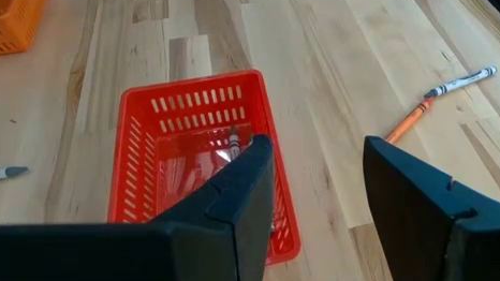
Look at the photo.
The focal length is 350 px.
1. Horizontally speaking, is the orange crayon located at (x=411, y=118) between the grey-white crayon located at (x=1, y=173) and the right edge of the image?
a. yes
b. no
a.
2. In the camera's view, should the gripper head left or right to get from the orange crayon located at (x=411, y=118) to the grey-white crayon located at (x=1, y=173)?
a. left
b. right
a.
